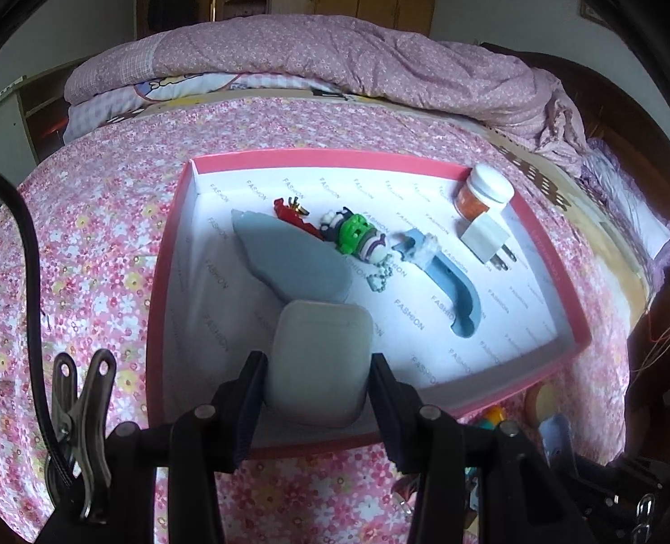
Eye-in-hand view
Query: Give me the range from the camera to the spot at (99, 219). Use a full sentence.
Result: In this image, the depth of the spot at (99, 219) is roughly 154mm.
Query: Who is nearer to the camera, the spot at (339, 521) or the spot at (494, 183)? Use a full sentence.
Result: Weighing the spot at (339, 521) against the spot at (494, 183) for camera distance, the nearer is the spot at (339, 521).
Query: So which is further, the spot at (398, 126) or the spot at (421, 218)? Use a full sentence.
Result: Of the spot at (398, 126) and the spot at (421, 218), the camera is farther from the spot at (398, 126).
Query: Which is the closer of the two, the spot at (102, 208) or the spot at (473, 386)? Use a full sentence.
Result: Comparing the spot at (102, 208) with the spot at (473, 386), the nearer to the camera is the spot at (473, 386).
